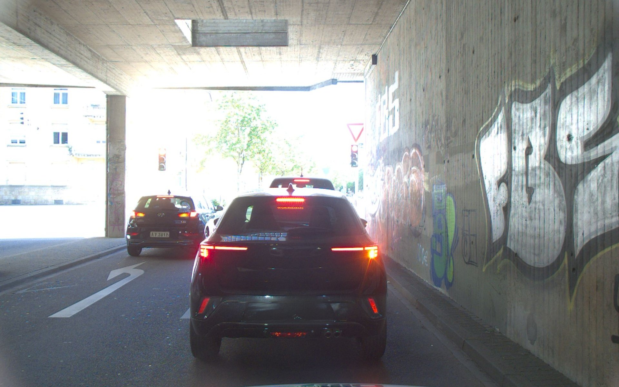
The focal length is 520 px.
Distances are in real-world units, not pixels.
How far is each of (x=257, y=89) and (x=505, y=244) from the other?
43.7ft

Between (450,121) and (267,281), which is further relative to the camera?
(450,121)

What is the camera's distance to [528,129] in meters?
4.96

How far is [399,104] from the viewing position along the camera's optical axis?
1086 centimetres

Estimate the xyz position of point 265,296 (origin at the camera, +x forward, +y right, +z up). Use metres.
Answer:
(4.24, -0.40, -0.82)

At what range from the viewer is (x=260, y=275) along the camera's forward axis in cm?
431

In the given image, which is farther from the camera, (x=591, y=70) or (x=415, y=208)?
(x=415, y=208)

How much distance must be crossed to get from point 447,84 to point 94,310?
557cm

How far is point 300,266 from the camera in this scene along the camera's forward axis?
4.29 metres

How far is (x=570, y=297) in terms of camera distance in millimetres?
4207

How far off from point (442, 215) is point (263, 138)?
162 feet

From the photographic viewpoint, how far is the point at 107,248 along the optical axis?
41.7ft

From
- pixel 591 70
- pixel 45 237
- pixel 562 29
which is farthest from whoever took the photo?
pixel 45 237

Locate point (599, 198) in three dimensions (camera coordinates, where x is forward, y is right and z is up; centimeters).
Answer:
(380, 208, -6)

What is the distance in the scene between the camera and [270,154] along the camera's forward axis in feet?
197

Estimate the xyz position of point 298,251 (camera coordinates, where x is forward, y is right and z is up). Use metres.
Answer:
(4.18, -0.13, -0.47)

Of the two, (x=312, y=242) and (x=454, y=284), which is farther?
(x=454, y=284)

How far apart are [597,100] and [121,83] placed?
1350 centimetres

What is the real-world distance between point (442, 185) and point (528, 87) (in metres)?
2.97

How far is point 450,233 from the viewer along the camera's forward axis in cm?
732

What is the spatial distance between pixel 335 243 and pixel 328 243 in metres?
0.07

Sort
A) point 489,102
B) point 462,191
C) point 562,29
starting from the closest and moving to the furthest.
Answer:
point 562,29 → point 489,102 → point 462,191

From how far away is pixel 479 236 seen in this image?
6.22 metres
